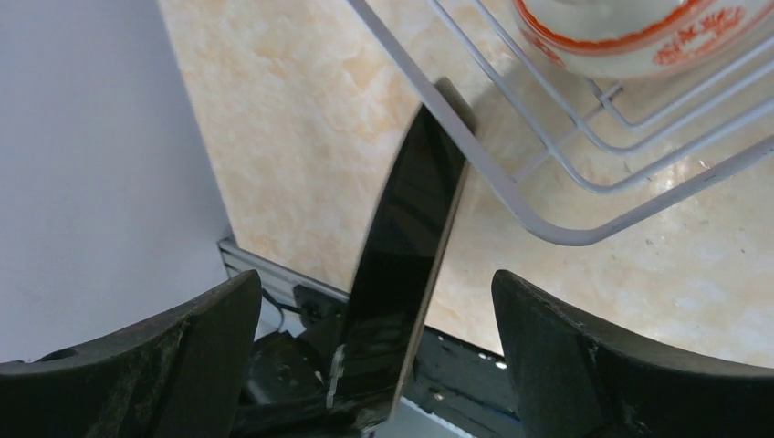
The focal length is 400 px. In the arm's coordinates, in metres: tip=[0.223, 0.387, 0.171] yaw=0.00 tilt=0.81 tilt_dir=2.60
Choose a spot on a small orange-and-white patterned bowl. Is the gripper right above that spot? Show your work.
Small orange-and-white patterned bowl: pixel (639, 32)
Where the gripper would land: (541, 169)
Error right in the image ~ 0.049 m
Error up in the image ~ 0.083 m
Image right, in the arm's axes = (cos(yaw), sin(yaw)) = (cos(0.00), sin(0.00)) = (1.000, 0.000)
Image up, in the arm's axes = (-sin(yaw), cos(yaw)) = (0.000, 1.000)
Move = error right * image right + error up * image up = 0.049 * (1.000, 0.000) + 0.083 * (0.000, 1.000) = (0.049, 0.083) m
Target = tip + move = (0.223, 0.387) + (0.049, 0.083) = (0.272, 0.470) m
Length of the move = sqrt(0.049**2 + 0.083**2) = 0.096 m
Lined up (within 0.02 m)? 0.096 >= 0.02, so no
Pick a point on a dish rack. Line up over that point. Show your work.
Dish rack: pixel (475, 151)
Where the gripper would land: (541, 169)
Error right in the image ~ 0.014 m, after correcting for the viewing angle (in raw pixels, the point is left of the landing spot)
Error up in the image ~ 0.042 m
Image right, in the arm's axes = (cos(yaw), sin(yaw)) = (cos(0.00), sin(0.00)) = (1.000, 0.000)
Image up, in the arm's axes = (-sin(yaw), cos(yaw)) = (0.000, 1.000)
Move = error right * image right + error up * image up = 0.014 * (1.000, 0.000) + 0.042 * (0.000, 1.000) = (0.014, 0.042) m
Target = tip + move = (0.223, 0.387) + (0.014, 0.042) = (0.237, 0.429) m
Length of the move = sqrt(0.014**2 + 0.042**2) = 0.044 m
Already lined up (within 0.02 m)? 0.044 >= 0.02, so no
